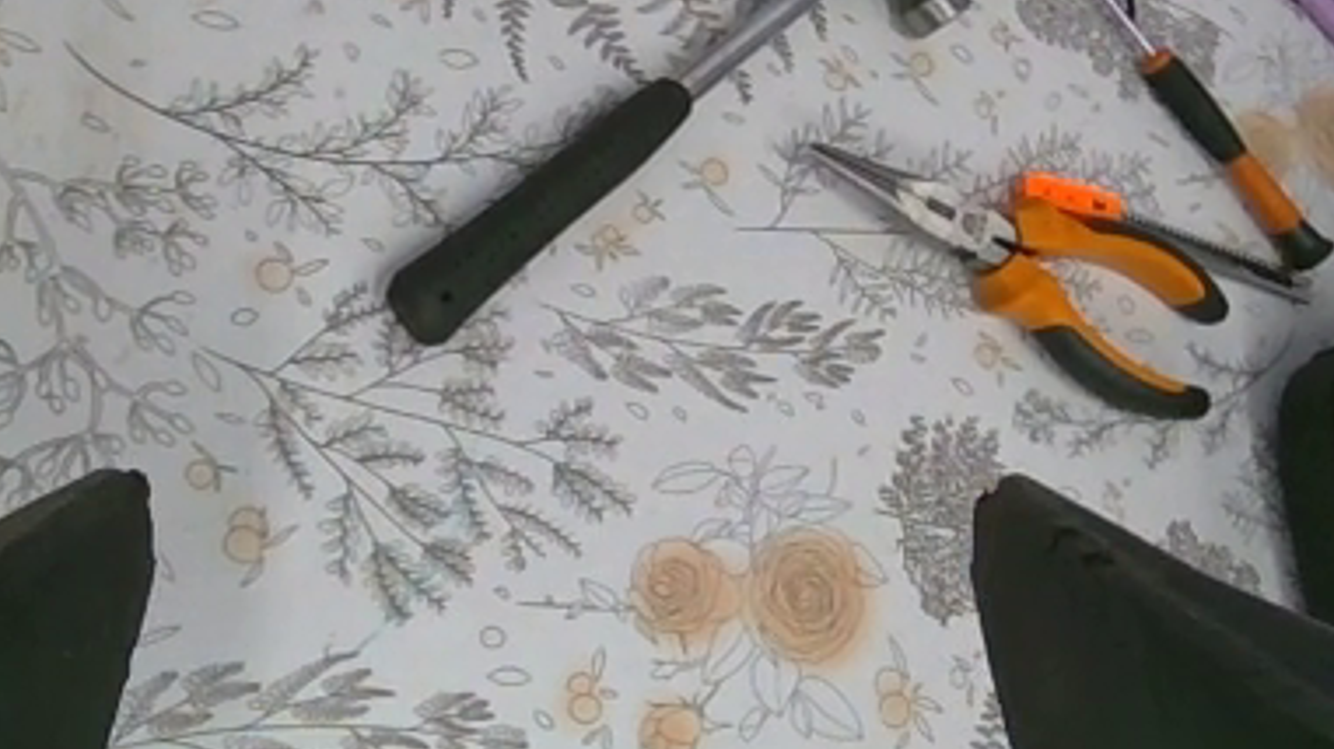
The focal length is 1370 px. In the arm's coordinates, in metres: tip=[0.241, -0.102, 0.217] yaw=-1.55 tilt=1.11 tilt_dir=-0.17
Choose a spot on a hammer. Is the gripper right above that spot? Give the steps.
Hammer: pixel (652, 120)
Spot straight below the gripper: (266, 558)
Offset right in the picture: about 0.099 m
Offset up in the picture: about 0.123 m
Picture right, in the arm's axes = (cos(yaw), sin(yaw)) = (cos(-1.55), sin(-1.55)) = (0.021, -1.000)
Picture up, in the arm's axes = (-sin(yaw), cos(yaw)) = (1.000, 0.021)
Move = offset right * picture right + offset up * picture up = 0.099 * (0.021, -1.000) + 0.123 * (1.000, 0.021) = (0.125, -0.096) m
Target = tip + move = (0.241, -0.102) + (0.125, -0.096) = (0.366, -0.198) m
Distance to move = sqrt(0.125^2 + (-0.096)^2) = 0.158 m
Lined up (within 0.02 m)? 0.158 >= 0.02, so no
